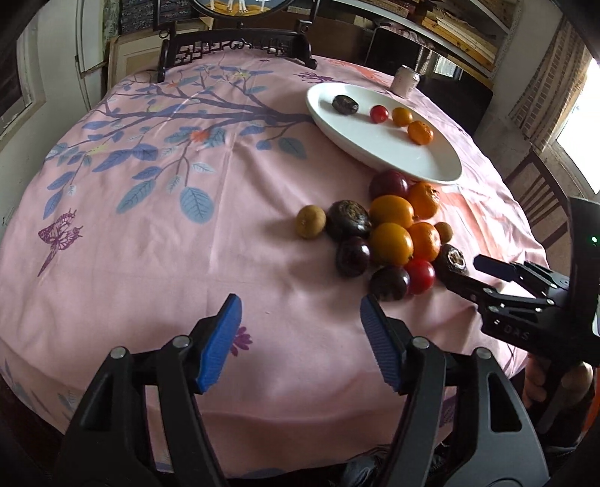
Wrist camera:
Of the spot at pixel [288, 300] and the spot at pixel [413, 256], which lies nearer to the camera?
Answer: The spot at pixel [288, 300]
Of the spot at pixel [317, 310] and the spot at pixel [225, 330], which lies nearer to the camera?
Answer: The spot at pixel [225, 330]
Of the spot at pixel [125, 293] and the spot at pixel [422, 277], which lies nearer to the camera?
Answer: The spot at pixel [125, 293]
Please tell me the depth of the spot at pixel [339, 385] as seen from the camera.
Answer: 12.0 cm
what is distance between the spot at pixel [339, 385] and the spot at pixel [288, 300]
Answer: 6.7 cm
